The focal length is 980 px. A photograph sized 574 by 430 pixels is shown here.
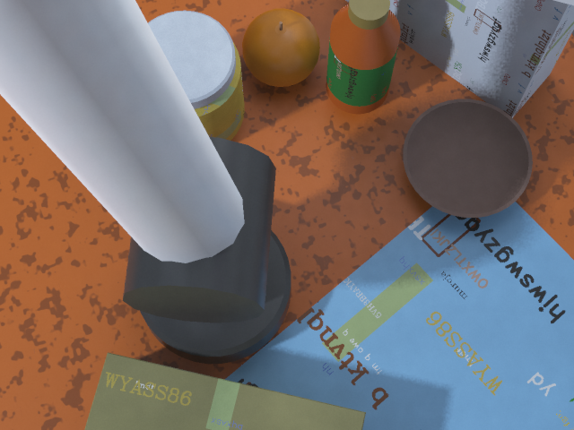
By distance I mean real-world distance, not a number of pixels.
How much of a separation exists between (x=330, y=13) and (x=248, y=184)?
0.296 metres

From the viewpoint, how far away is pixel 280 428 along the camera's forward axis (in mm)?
688

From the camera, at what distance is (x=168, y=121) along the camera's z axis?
459mm

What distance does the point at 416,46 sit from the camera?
84.6 centimetres

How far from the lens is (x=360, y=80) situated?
777 millimetres

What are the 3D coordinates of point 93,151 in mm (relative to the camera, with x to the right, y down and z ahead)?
(-87, -28, 441)

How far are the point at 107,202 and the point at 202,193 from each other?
0.168ft

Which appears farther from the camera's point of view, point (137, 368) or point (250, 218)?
point (137, 368)

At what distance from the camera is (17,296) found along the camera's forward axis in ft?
2.558

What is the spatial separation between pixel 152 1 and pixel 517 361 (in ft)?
1.440

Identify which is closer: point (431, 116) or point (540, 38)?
point (540, 38)

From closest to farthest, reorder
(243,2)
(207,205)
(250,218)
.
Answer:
(207,205) < (250,218) < (243,2)

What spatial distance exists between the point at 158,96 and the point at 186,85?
11.66 inches

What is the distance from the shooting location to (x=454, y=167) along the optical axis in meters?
0.813

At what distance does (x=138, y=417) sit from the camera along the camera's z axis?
69.1cm

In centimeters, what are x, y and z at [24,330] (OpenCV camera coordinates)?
(-20.5, 9.0, 77.1)

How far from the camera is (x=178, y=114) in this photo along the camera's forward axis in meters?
0.468
